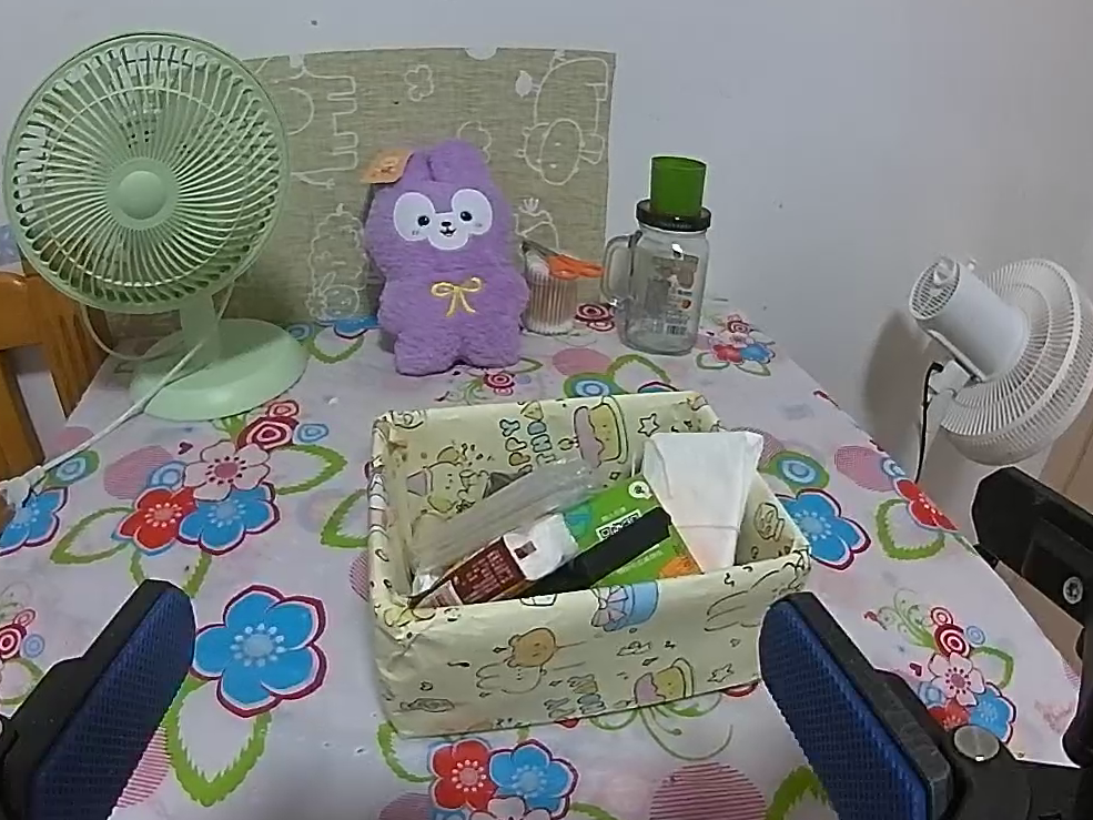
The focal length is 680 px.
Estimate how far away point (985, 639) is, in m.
0.32
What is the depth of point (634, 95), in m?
0.66
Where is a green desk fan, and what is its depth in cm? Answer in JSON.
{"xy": [147, 159], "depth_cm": 40.6}
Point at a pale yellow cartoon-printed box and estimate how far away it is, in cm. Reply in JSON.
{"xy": [604, 650], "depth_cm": 27.5}
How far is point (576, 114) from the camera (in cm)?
66.5
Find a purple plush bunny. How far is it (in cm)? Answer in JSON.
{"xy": [443, 224], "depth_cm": 60.7}
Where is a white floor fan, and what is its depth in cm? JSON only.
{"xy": [1016, 330], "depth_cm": 65.4}
